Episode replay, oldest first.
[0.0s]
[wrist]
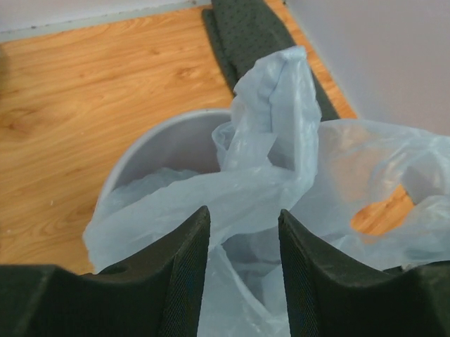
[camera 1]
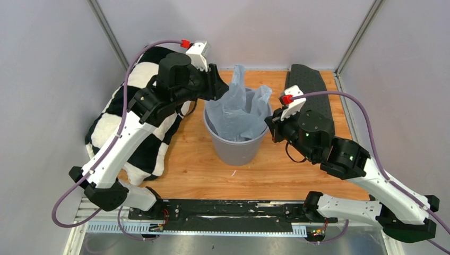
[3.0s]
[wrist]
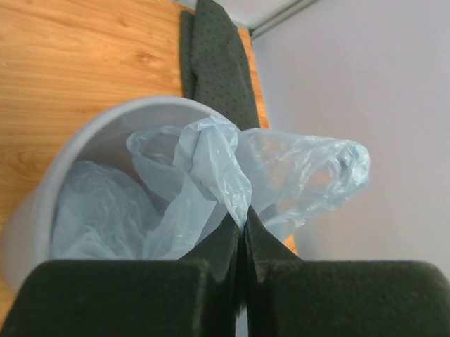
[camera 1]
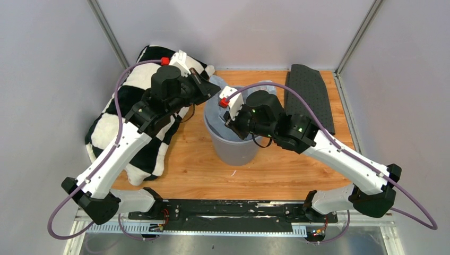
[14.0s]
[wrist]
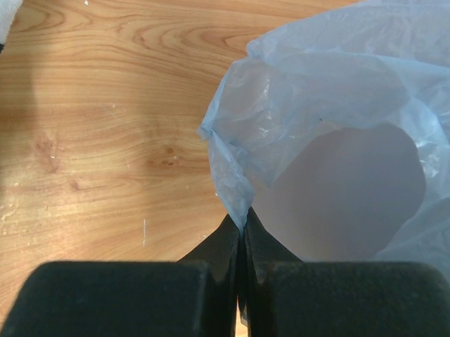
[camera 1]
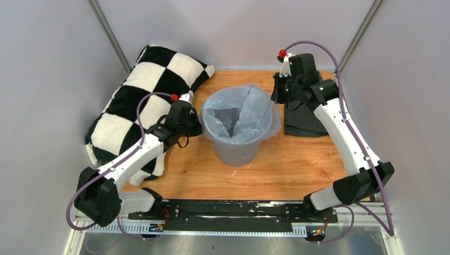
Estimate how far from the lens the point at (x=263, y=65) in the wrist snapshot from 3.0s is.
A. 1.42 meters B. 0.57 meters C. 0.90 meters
C.
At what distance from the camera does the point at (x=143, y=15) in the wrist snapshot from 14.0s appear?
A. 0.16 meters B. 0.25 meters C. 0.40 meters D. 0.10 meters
B.
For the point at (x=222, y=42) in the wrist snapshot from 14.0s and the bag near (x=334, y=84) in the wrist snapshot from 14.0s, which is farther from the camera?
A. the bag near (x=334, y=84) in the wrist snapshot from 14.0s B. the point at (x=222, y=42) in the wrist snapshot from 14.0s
B.
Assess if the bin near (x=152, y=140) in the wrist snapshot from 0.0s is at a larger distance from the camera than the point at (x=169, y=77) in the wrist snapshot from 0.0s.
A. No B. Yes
A.
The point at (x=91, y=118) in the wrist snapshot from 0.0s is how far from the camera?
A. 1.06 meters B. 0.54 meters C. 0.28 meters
B.
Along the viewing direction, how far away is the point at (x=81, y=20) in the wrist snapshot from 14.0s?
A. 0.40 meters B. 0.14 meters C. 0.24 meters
C.
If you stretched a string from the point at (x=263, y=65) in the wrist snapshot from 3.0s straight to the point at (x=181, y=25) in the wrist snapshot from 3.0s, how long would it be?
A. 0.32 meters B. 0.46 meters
A.
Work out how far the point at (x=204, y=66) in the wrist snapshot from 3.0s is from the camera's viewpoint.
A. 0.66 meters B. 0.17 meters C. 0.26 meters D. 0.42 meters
A.
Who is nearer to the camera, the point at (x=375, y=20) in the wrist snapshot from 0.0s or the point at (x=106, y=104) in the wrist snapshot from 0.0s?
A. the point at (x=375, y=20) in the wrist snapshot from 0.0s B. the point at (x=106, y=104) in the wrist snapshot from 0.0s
B.
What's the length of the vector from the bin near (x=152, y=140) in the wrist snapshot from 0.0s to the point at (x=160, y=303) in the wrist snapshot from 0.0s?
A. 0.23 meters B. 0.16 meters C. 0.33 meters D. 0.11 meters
A.
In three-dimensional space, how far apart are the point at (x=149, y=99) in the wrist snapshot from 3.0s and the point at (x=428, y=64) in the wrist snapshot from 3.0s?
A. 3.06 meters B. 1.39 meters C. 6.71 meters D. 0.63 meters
D.
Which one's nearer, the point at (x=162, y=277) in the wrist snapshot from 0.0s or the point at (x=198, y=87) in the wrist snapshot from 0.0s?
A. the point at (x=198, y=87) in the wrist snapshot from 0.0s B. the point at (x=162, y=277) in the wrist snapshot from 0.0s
B.
